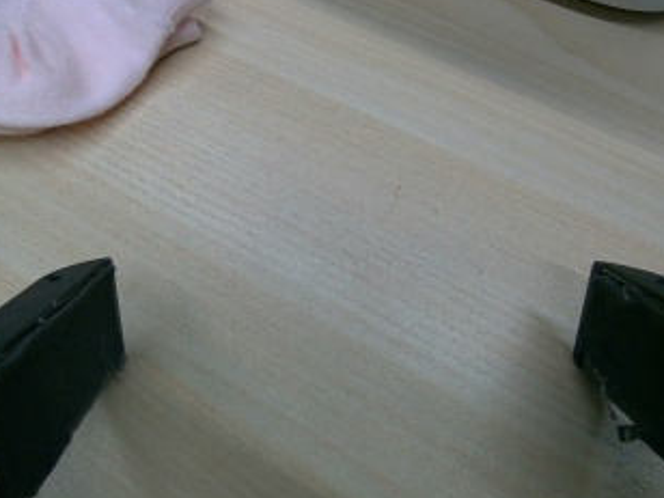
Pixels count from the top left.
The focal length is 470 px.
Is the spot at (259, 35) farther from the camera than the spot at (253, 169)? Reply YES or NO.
YES
